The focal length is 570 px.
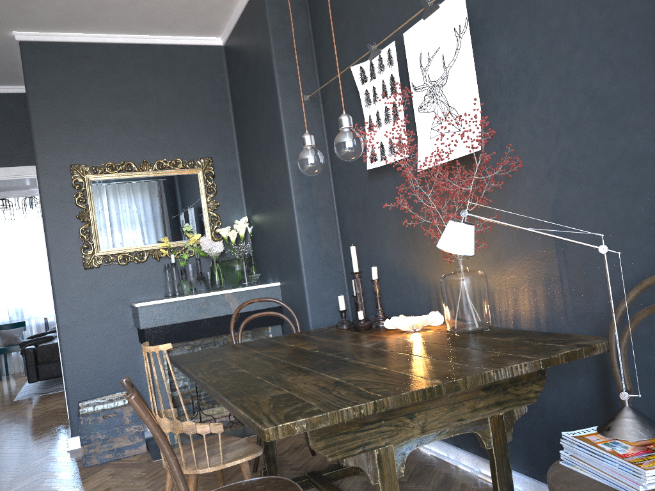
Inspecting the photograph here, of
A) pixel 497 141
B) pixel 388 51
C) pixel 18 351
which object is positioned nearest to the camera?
pixel 497 141

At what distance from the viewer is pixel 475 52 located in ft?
7.63

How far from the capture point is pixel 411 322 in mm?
2381

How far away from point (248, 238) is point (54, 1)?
211 cm

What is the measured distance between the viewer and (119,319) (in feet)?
13.8

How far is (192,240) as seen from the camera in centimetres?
434

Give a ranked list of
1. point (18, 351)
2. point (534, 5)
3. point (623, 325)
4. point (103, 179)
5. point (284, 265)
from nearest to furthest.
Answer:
1. point (623, 325)
2. point (534, 5)
3. point (284, 265)
4. point (103, 179)
5. point (18, 351)

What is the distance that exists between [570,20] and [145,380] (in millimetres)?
3655

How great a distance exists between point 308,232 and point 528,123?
1815 millimetres

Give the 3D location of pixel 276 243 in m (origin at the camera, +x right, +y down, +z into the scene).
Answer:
(-0.36, -0.08, 4.04)

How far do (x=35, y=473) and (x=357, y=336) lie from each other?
246 centimetres

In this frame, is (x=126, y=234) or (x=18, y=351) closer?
(x=126, y=234)

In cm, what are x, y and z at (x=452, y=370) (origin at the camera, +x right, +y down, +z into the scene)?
(35, 32, 158)

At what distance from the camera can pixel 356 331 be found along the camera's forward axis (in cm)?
269

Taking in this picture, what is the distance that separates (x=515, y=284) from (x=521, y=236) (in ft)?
0.66

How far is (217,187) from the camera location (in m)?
4.57

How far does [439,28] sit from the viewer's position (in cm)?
237

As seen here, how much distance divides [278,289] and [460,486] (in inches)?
78.1

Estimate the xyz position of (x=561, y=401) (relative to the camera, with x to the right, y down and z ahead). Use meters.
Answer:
(0.88, 0.55, 2.13)

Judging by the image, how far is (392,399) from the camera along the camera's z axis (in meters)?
1.38

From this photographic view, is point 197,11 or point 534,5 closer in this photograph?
point 534,5

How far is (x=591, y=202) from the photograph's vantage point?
6.21 feet

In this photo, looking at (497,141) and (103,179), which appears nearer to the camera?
(497,141)
